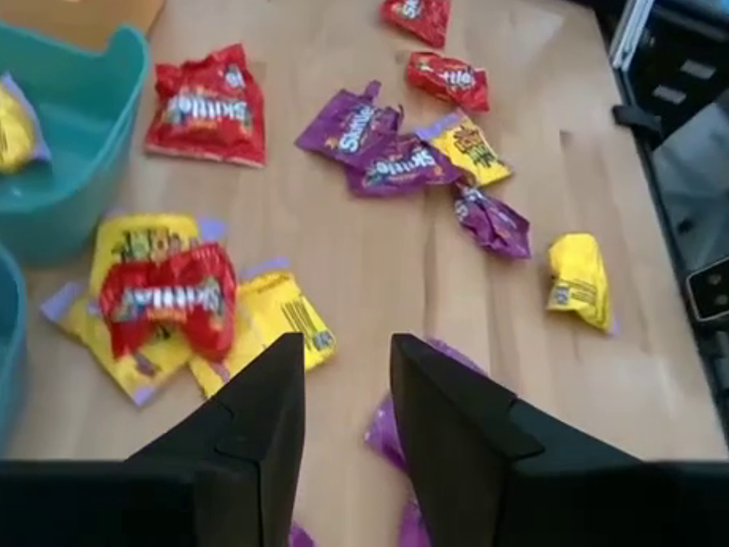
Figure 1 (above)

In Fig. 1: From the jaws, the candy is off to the left as seen in the photo.
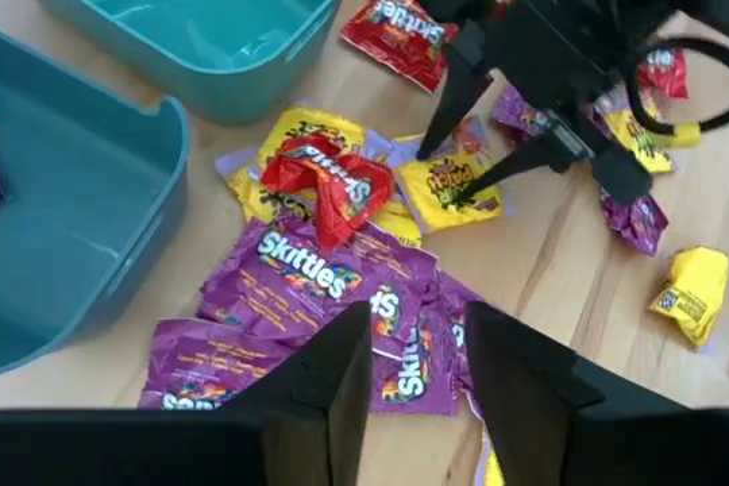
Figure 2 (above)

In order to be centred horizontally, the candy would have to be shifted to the left.
